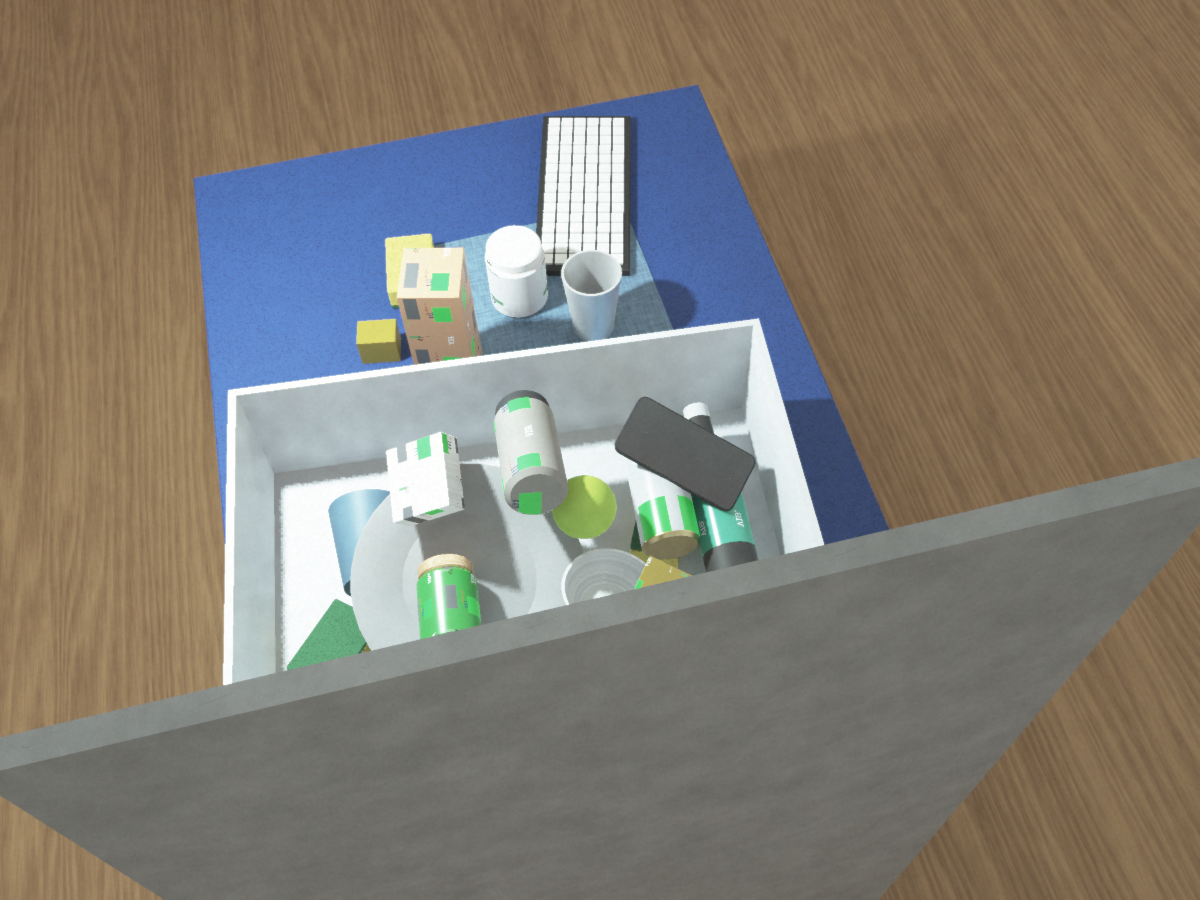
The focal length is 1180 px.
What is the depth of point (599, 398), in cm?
141.7
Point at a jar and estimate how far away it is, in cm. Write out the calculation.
Location: (446, 595)
Opposite edges: (417, 598), (477, 591)
Size in pixels = √((477 − 417)² + (598 − 591)²) = 60 px
Physical size ≈ 6.2 cm
Distance from the camera = focal length × physical size / size in pixels = 1180 × 6.2 / 60 = 121.9 cm
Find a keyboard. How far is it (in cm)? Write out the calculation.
Location: (584, 188)
Opposite edges: (538, 195), (629, 196)
Size in pixels = √((629 − 538)² + (196 − 195)²) = 91 px
Physical size ≈ 12.8 cm
Distance from the camera = focal length × physical size / size in pixels = 1180 × 12.8 / 91 = 166.0 cm
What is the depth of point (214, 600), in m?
2.17
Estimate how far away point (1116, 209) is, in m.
2.64
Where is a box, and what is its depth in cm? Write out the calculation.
Location: (425, 479)
Opposite edges: (420, 439), (429, 519)
Size in pixels = √((429 − 420)² + (519 − 439)²) = 81 px
Physical size ≈ 8.7 cm
Distance from the camera = focal length × physical size / size in pixels = 1180 × 8.7 / 81 = 126.7 cm
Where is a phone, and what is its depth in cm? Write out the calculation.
Location: (685, 454)
Opposite edges: (626, 421), (743, 486)
Size in pixels = √((743 − 626)² + (486 − 421)²) = 134 px
Physical size ≈ 14.9 cm
Distance from the camera = focal length × physical size / size in pixels = 1180 × 14.9 / 134 = 131.2 cm
